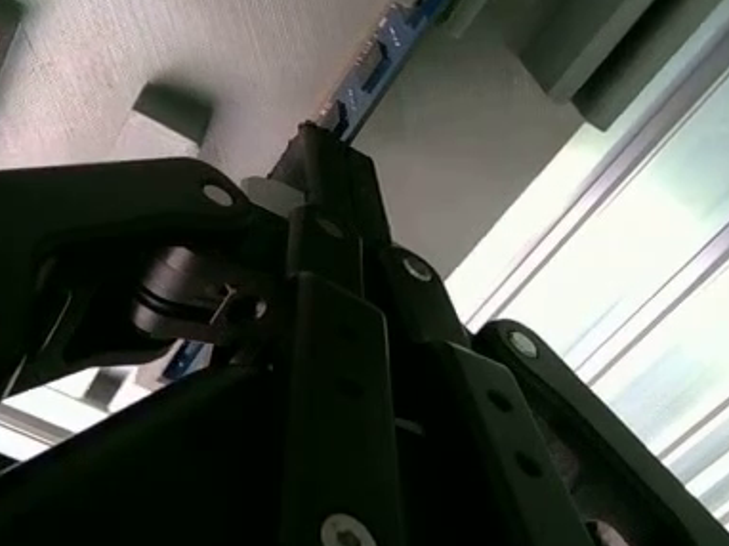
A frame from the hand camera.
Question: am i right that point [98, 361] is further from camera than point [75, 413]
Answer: No.

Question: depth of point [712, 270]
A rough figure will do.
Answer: 0.21m.

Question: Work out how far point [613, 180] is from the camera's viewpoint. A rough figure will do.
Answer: 0.19m.

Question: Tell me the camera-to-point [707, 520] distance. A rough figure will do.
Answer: 0.11m.

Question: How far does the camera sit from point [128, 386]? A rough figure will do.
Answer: 0.23m.

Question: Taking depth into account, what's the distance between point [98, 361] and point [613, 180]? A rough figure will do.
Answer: 0.14m.

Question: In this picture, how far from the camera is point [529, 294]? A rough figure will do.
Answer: 0.21m.

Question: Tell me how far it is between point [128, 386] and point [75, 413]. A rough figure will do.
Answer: 0.02m.

